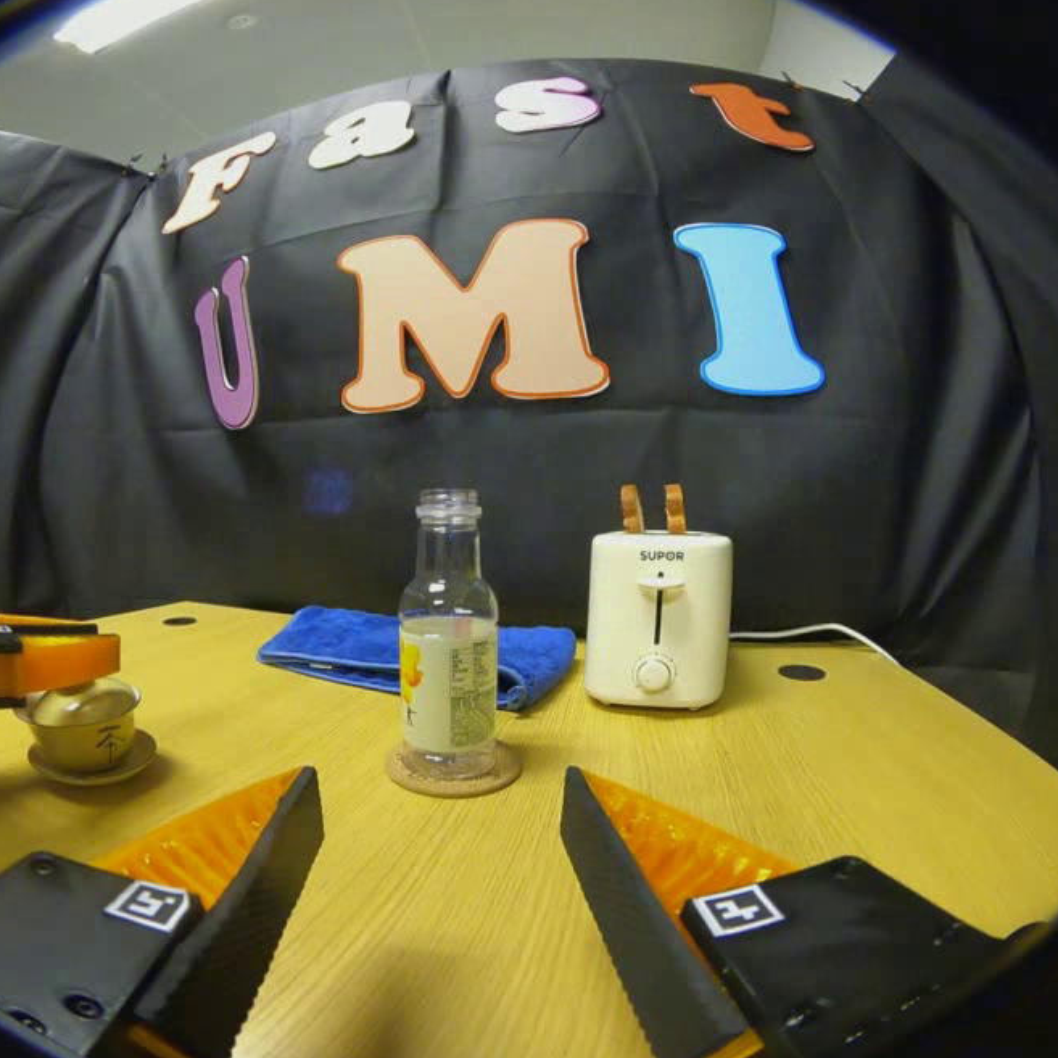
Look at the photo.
how far away is the round coaster at (466, 788) from the camera in this shot
Use a full sentence. From the lens, the round coaster at (466, 788) is about 28.6 cm away.
Exceeds 9.2 cm in width: the bottle? True or false? false
Which sits further from the lens, the towel or the white toaster? Use a full sentence. From the camera's viewpoint, the farther of the white toaster and the towel is the towel.
